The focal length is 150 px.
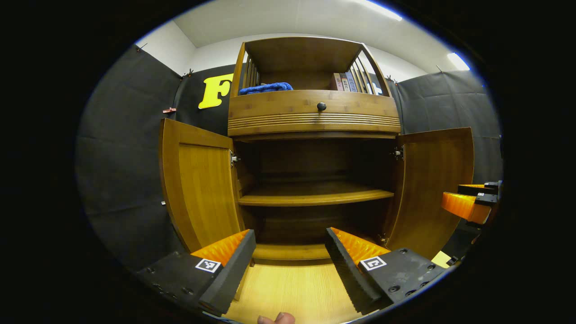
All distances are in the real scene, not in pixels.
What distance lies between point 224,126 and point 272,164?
412 millimetres

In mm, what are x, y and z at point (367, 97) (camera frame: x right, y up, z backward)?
(256, 242, -362)

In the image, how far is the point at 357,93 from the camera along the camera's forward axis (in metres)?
0.366

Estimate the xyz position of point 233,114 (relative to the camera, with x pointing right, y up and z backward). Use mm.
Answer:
(-167, 177, -401)

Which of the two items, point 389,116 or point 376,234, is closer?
point 389,116

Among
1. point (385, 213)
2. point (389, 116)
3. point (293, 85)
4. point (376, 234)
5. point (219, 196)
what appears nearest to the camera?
point (219, 196)

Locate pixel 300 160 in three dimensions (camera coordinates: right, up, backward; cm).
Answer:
(7.2, 2.3, -78.5)

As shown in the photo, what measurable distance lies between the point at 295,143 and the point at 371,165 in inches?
16.35

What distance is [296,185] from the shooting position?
66.7 centimetres

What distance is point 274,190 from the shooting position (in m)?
0.585

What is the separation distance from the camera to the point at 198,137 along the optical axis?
22.1cm

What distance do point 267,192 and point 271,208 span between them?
33.0 centimetres

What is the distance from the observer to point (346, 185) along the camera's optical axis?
0.590m

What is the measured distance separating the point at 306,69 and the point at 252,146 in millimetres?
656

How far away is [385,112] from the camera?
356 mm

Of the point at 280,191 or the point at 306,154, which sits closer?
the point at 280,191

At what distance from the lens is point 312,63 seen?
63.8 cm

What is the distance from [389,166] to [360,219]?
41.9 cm

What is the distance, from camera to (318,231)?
0.681 metres

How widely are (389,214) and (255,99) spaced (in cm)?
65.1

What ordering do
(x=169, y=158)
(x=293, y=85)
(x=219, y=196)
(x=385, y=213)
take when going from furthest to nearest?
(x=293, y=85), (x=385, y=213), (x=219, y=196), (x=169, y=158)

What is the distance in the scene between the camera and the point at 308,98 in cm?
38.4

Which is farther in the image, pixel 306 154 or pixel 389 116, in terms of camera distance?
pixel 306 154
